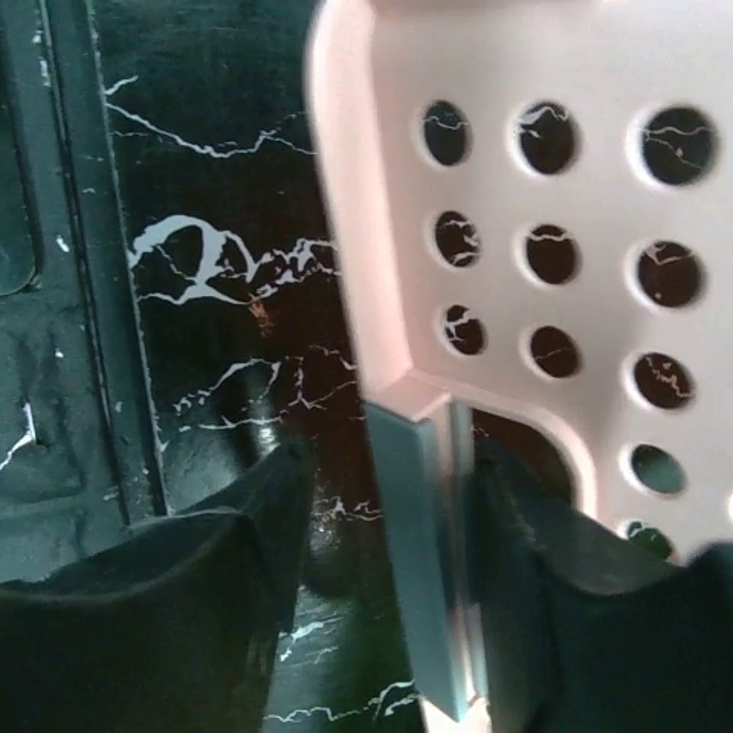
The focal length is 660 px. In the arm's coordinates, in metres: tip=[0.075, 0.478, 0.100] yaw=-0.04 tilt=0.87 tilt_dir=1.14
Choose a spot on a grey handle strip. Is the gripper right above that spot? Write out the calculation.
Grey handle strip: pixel (423, 565)
Spot straight below the gripper: (387, 451)
Error right in the image: about -0.003 m
Error up in the image: about -0.017 m
Image right, in the arm's axes = (cos(yaw), sin(yaw)) = (cos(-0.04), sin(-0.04)) = (0.999, -0.040)
Image up, in the arm's axes = (-sin(yaw), cos(yaw)) = (0.040, 0.999)
Move = error right * image right + error up * image up = -0.003 * (0.999, -0.040) + (-0.017) * (0.040, 0.999) = (-0.004, -0.017) m
New position = tip + move = (0.075, 0.478) + (-0.004, -0.017) = (0.071, 0.461) m
Length of the move = sqrt((-0.004)^2 + (-0.017)^2) = 0.017 m
Lined up (within 0.02 m)? 0.017 < 0.02, so yes
